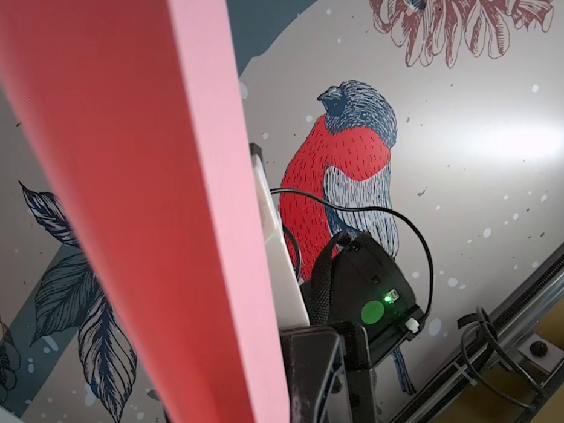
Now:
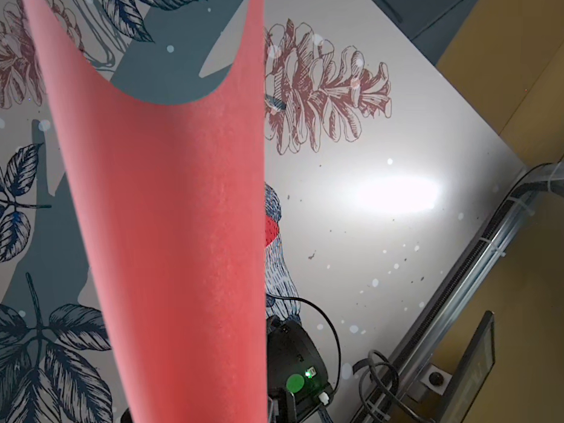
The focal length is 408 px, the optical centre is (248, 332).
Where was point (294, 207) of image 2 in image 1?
[411, 133]
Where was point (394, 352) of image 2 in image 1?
[494, 313]
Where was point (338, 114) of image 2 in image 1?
[485, 22]
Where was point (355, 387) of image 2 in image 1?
[448, 342]
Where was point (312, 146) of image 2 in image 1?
[446, 59]
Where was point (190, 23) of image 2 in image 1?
out of view
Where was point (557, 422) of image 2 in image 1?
out of view
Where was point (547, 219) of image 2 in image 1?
out of view
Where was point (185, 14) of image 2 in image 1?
out of view
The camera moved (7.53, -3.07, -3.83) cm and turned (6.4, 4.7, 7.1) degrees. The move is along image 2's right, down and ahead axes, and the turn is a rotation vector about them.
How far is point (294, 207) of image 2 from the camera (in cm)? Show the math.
Match in image 1: (411, 133)
Lens distortion: small, but non-square pixels can throw off triangulation
Estimated depth ≈ 63.5 cm
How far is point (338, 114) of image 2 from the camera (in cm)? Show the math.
Match in image 1: (485, 22)
Lens distortion: small, but non-square pixels can throw off triangulation
Estimated depth ≈ 61.1 cm
